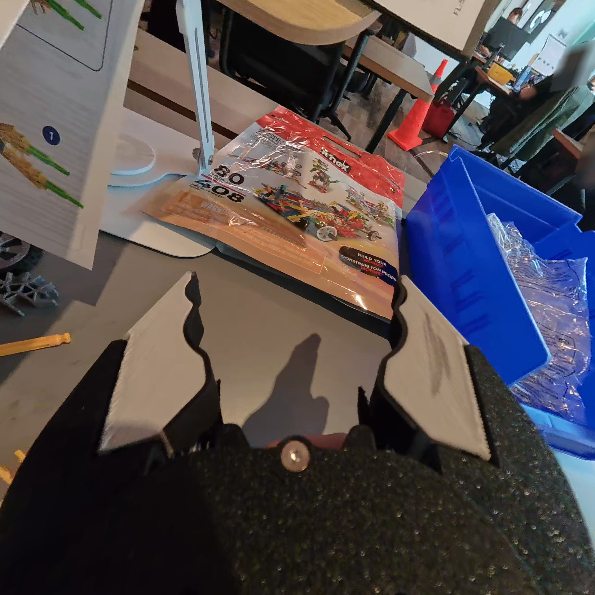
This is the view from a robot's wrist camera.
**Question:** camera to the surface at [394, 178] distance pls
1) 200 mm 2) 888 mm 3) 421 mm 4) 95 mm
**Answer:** 3) 421 mm

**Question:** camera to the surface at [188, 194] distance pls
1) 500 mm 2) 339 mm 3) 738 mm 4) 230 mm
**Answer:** 4) 230 mm

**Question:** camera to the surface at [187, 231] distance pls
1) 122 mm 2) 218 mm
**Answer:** 2) 218 mm

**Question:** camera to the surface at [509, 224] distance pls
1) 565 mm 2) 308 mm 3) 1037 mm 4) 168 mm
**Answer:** 2) 308 mm

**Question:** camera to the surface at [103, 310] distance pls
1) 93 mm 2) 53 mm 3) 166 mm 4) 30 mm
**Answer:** 3) 166 mm

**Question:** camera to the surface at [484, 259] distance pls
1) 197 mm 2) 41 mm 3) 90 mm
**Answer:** 1) 197 mm

